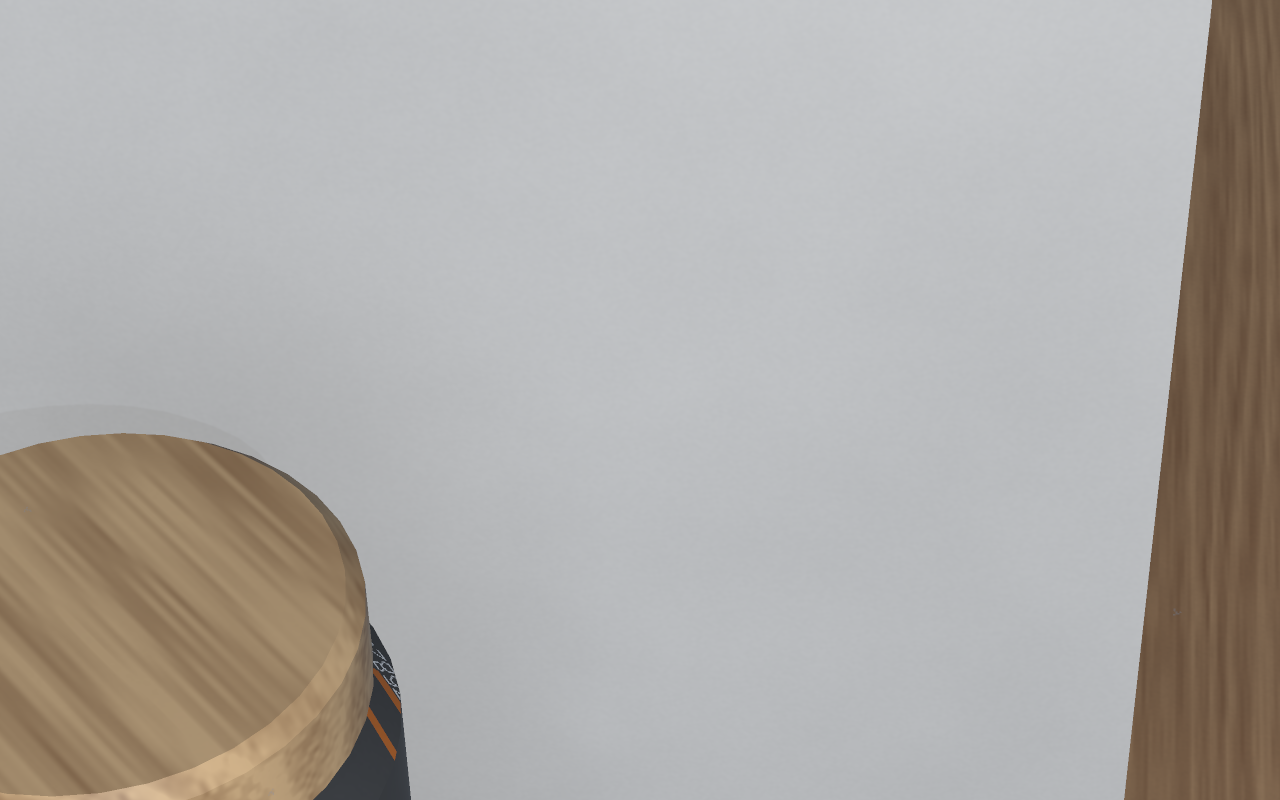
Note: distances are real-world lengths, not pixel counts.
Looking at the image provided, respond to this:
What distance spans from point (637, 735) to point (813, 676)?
2.7 centimetres

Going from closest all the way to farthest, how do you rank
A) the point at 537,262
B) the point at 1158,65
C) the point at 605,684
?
the point at 1158,65
the point at 537,262
the point at 605,684

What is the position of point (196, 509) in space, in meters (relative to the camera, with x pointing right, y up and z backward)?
(-0.049, -0.012, -0.365)

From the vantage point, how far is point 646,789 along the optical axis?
17.53 inches

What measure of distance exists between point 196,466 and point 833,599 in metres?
0.090

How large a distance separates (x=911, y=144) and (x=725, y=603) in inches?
3.03

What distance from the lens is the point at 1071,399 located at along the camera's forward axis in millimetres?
393

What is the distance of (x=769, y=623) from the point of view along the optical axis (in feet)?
1.385

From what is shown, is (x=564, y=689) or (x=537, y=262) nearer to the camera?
(x=537, y=262)

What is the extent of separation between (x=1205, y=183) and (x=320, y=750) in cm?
30.7

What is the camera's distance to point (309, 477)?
41.2 cm

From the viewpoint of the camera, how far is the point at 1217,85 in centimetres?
63.4

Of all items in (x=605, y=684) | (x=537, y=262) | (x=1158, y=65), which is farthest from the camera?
(x=605, y=684)

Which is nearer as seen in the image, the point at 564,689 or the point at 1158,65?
the point at 1158,65

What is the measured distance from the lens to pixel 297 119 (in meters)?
0.375

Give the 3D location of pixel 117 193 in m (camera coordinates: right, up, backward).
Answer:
(-0.061, 0.024, -0.385)

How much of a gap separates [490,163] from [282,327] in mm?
37

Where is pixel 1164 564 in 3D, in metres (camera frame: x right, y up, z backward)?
(0.085, -0.027, -0.535)

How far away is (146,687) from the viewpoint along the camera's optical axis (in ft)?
1.132

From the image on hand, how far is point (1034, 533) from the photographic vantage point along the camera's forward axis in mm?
408

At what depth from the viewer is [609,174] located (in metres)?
0.377

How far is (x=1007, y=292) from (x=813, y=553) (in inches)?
1.92
